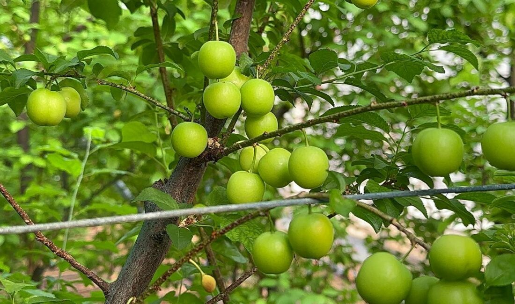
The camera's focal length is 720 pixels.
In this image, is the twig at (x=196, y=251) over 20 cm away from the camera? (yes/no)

yes

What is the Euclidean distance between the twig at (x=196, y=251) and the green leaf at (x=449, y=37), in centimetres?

about 30.1 cm

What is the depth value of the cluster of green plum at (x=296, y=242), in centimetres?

about 52.9 cm

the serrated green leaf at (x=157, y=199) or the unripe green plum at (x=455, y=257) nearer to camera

the unripe green plum

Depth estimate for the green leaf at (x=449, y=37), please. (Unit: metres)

about 0.648 m

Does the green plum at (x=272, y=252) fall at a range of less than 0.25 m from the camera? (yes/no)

no

